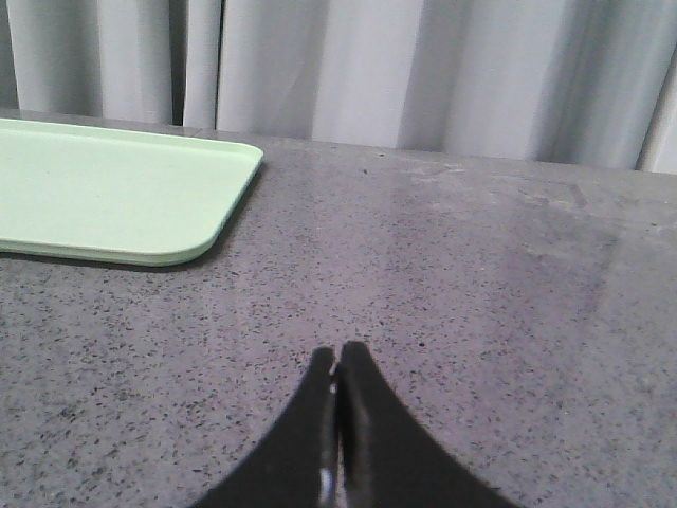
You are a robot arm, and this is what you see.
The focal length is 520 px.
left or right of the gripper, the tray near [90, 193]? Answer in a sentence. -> With the gripper as reference, the tray near [90, 193] sits to the left.
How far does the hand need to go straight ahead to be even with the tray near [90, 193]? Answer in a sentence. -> The forward offset of the tray near [90, 193] from the gripper's fingertips along the tool axis is 30.0 centimeters.
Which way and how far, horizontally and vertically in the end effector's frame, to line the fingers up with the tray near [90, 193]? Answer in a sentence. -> To center the tray near [90, 193] on the tool axis, the gripper moves 19.8 centimeters left and 3.8 centimeters down.
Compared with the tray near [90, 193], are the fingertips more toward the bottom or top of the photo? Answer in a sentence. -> The fingertips are closer to the bottom edge than the tray near [90, 193].
